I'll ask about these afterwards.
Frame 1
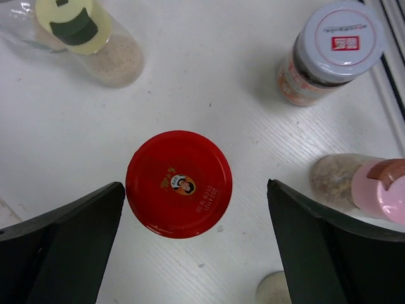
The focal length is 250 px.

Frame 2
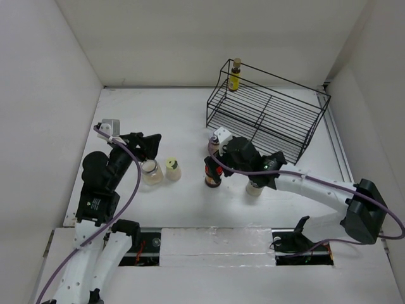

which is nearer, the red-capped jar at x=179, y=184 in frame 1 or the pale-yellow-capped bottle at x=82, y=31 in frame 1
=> Between the red-capped jar at x=179, y=184 in frame 1 and the pale-yellow-capped bottle at x=82, y=31 in frame 1, the lens is nearest to the red-capped jar.
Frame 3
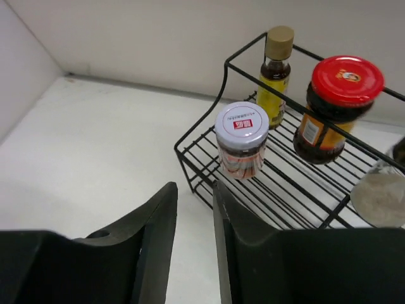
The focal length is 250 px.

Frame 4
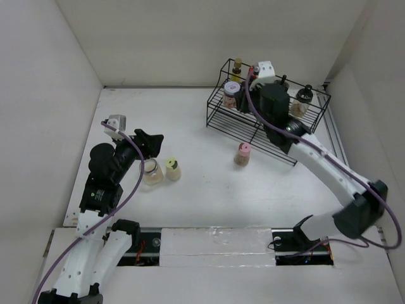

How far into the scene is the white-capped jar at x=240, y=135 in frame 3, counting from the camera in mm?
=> The distance from the camera to the white-capped jar at x=240, y=135 in frame 3 is 275 mm.
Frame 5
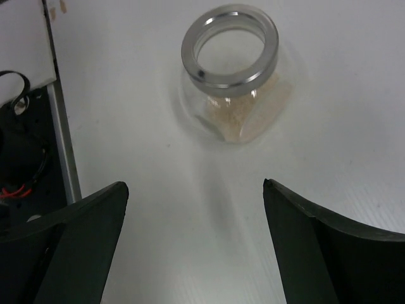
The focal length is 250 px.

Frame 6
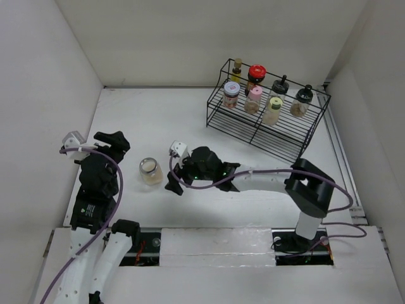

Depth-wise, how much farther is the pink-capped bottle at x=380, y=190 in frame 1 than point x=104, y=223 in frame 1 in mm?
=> The pink-capped bottle at x=380, y=190 in frame 1 sits deeper in the scene than point x=104, y=223 in frame 1, by 52 mm.
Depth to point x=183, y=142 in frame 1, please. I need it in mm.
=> The distance from the camera to point x=183, y=142 in frame 1 is 149 mm.
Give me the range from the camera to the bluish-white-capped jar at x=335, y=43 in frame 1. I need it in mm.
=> From the lens, the bluish-white-capped jar at x=335, y=43 in frame 1 is about 192 mm away.
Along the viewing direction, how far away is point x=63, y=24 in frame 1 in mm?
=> The camera is separated from point x=63, y=24 in frame 1 by 194 mm.
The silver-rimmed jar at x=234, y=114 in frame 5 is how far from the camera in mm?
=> Along the camera's viewing axis, the silver-rimmed jar at x=234, y=114 in frame 5 is 266 mm out.
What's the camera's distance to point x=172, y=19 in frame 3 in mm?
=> Looking through the camera, point x=172, y=19 in frame 3 is about 493 mm away.
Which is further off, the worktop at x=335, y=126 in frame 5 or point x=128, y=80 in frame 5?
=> Seen from the camera, of the worktop at x=335, y=126 in frame 5 and point x=128, y=80 in frame 5 the further one is point x=128, y=80 in frame 5.
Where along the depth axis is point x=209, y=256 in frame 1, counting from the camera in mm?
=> From where the picture was taken, point x=209, y=256 in frame 1 is about 280 mm away.
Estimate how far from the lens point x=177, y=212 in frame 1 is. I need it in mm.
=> The camera is separated from point x=177, y=212 in frame 1 by 148 mm.
